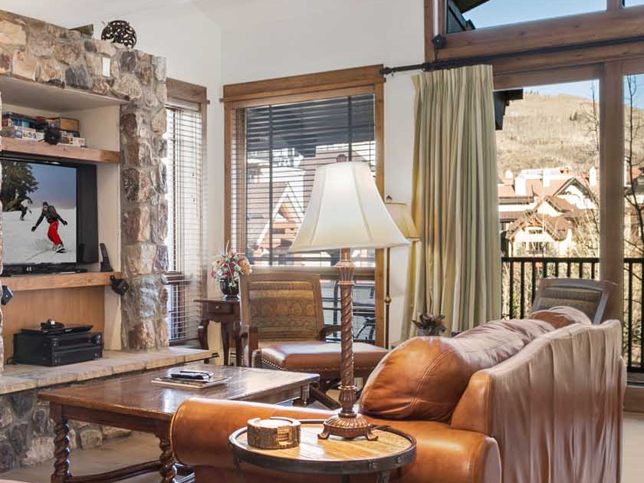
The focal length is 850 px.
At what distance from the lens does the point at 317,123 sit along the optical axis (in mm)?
7144

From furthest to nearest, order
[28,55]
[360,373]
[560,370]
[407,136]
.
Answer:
[407,136]
[360,373]
[28,55]
[560,370]

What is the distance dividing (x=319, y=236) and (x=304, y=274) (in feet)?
11.3

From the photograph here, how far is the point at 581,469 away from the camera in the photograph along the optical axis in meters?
3.26

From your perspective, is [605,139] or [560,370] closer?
[560,370]

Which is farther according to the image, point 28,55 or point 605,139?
point 605,139

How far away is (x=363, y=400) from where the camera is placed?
2.55m

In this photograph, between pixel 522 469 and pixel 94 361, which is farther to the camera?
pixel 94 361

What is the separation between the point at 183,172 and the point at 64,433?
3.78m

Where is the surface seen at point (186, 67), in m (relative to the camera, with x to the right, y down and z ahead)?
(-1.14, -1.45, 7.05)

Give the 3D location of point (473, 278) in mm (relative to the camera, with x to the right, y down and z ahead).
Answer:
(1022, 266, 6273)

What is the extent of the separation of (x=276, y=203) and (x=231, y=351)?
1424 mm

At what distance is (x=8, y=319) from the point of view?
4.64 meters

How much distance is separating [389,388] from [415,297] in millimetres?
4005

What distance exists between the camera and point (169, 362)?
4.92 m

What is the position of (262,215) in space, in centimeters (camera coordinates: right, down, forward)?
(-53, -22, 732)

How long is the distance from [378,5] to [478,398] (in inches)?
196

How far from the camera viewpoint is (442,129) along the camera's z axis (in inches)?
251

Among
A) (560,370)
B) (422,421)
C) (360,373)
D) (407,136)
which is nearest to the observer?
(422,421)

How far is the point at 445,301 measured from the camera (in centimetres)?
632

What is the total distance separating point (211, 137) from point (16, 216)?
9.62ft

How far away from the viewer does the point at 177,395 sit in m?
3.64

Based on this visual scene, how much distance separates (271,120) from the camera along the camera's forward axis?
24.1ft
